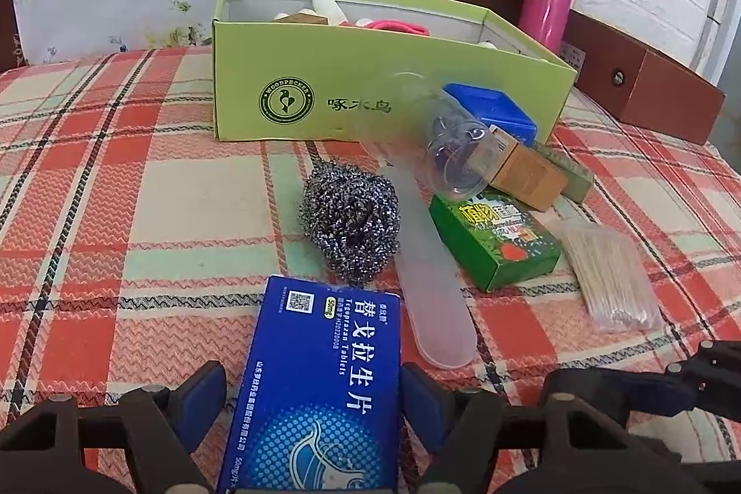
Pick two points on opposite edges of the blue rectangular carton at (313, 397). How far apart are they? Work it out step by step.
Physical size: about 5.3 cm
Edge pixels: (241, 386), (399, 410)
Size in the image = sqrt((399 - 241)^2 + (410 - 386)^2) = 160 px
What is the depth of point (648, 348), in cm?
18.9
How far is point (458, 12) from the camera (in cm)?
36.8
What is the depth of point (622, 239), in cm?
24.8
